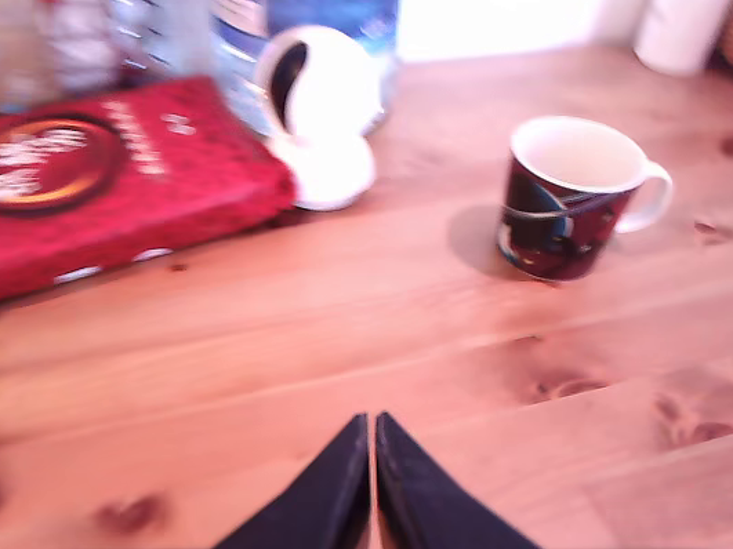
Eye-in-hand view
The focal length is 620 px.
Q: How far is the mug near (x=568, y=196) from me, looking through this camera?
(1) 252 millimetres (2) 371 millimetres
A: 2
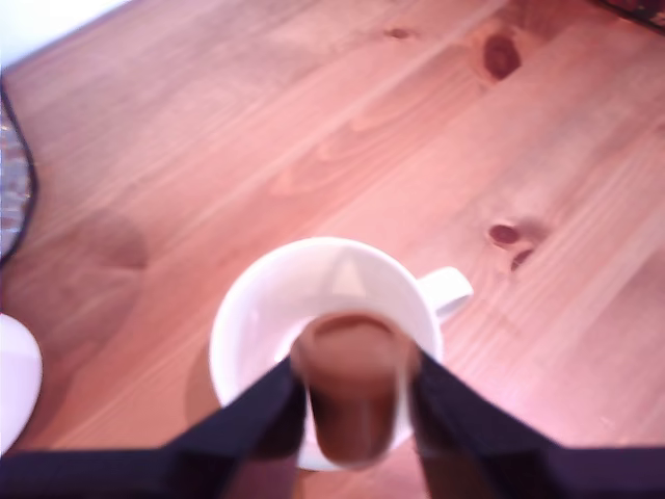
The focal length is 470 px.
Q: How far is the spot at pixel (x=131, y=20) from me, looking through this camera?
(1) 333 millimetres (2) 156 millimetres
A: 1
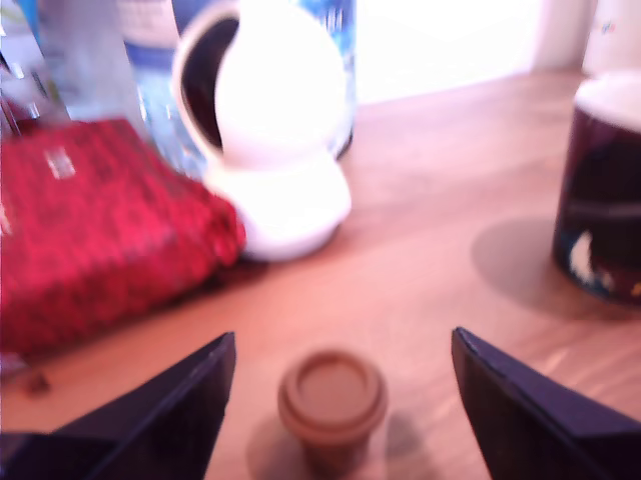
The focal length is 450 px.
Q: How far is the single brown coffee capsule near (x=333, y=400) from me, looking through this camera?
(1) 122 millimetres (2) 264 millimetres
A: 1
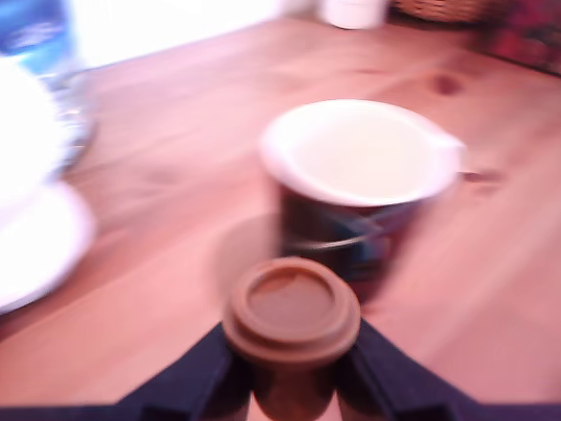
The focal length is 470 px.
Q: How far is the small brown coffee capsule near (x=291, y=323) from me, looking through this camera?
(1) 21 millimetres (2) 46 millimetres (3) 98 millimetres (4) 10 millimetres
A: 3
